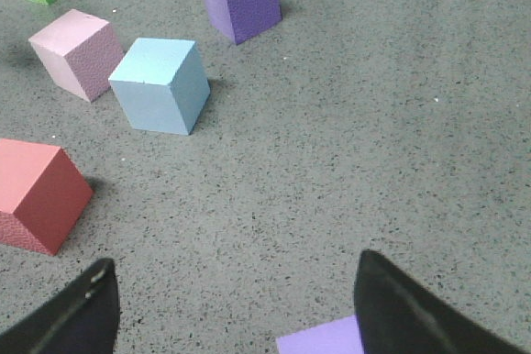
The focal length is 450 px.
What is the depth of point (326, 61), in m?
0.443
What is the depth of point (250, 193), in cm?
35.8
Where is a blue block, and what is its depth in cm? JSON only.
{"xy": [159, 81], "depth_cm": 37.0}
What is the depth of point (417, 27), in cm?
45.1
